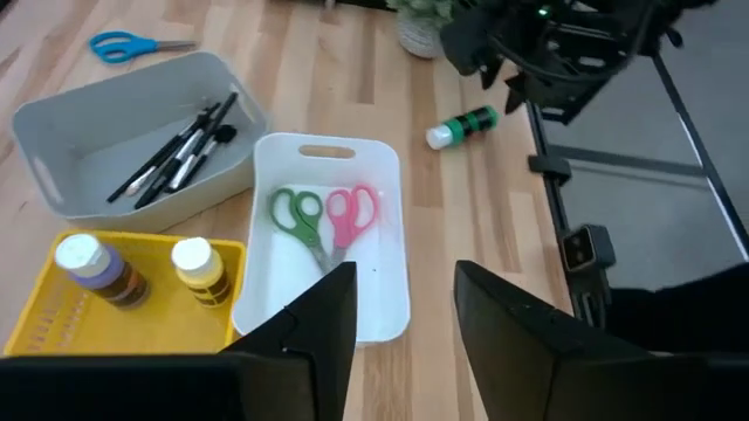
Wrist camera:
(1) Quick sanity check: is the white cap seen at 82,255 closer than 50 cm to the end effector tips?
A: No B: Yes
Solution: B
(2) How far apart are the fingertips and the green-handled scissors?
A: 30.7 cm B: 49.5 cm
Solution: A
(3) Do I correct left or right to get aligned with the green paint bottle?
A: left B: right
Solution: B
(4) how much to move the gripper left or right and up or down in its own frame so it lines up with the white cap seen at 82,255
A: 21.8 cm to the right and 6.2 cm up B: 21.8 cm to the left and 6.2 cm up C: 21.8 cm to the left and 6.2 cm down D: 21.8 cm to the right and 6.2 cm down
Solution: C
